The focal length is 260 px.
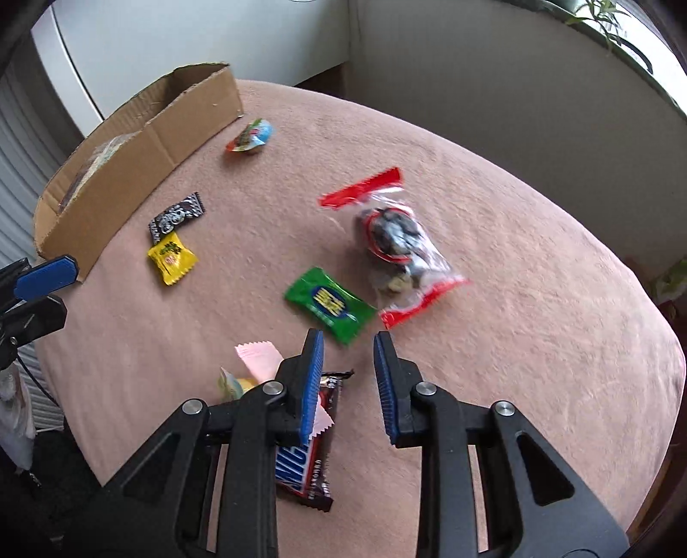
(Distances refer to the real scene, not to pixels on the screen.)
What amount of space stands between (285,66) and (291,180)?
49.0 centimetres

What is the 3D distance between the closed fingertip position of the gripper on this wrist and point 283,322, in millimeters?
37

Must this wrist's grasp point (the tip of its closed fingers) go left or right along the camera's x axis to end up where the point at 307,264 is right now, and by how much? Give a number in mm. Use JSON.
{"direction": "left", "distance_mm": 23}

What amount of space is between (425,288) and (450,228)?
55 millimetres

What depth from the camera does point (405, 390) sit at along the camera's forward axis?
7.9cm

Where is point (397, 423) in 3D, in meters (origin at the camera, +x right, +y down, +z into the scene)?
(0.016, 0.045, 0.067)

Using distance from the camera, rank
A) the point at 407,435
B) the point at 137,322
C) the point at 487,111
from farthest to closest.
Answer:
the point at 487,111 → the point at 137,322 → the point at 407,435

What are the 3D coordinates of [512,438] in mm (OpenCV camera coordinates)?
(46, 46, 51)

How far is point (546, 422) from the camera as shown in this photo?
0.341 feet

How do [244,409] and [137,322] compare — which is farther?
[137,322]

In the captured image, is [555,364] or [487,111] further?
[487,111]

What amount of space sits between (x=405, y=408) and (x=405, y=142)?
7.88 inches

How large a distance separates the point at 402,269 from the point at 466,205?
0.085 metres

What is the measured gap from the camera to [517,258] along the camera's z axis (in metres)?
0.150

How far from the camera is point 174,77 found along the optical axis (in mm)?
236

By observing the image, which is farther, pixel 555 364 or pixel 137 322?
pixel 137 322

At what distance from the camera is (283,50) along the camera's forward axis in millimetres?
419

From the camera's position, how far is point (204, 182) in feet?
0.635

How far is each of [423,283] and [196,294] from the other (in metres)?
0.137

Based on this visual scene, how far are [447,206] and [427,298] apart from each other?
0.078 m

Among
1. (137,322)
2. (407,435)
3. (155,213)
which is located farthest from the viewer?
(155,213)

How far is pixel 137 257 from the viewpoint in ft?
0.538

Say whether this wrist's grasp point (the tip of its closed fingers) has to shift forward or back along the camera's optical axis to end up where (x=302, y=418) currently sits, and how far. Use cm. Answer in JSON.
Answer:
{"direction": "back", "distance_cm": 6.0}

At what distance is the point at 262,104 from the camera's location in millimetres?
244

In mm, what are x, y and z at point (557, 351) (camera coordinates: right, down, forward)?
(135, 51, 121)

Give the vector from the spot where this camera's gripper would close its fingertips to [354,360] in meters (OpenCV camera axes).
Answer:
(0.004, 0.009, 0.001)

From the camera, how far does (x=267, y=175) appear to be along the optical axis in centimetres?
19.0
